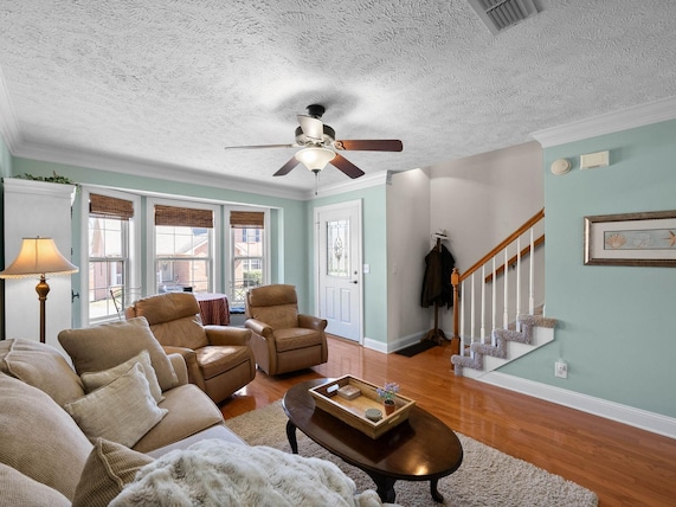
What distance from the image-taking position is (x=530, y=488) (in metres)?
1.78

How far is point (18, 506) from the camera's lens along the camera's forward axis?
2.06 feet

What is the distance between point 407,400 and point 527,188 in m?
3.44

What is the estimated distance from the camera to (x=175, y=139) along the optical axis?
3.00m

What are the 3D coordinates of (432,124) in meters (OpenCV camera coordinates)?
(0.81, -1.09, 2.71)

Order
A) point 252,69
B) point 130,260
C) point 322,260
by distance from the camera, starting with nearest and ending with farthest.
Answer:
1. point 252,69
2. point 130,260
3. point 322,260

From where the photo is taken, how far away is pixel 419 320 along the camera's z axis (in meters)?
4.79

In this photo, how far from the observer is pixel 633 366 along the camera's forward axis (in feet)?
8.07

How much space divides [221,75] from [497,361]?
3375 mm

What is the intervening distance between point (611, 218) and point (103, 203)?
516 centimetres

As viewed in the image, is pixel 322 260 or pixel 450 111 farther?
pixel 322 260

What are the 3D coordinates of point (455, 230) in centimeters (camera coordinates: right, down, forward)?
(175, -34, 475)

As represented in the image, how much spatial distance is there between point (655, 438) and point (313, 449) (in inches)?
96.5

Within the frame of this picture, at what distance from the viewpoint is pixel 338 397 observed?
2.05m

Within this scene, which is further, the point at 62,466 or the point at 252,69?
the point at 252,69

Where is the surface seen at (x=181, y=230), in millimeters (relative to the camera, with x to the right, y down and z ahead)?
(-2318, -340, 4720)

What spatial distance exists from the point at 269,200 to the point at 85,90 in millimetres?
3080

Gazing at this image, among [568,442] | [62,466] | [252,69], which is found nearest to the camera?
[62,466]

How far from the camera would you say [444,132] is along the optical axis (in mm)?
2868

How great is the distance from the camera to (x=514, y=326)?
11.1ft

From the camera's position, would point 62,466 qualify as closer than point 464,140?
Yes

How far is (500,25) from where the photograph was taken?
4.94ft

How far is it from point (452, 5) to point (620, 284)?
2459 mm
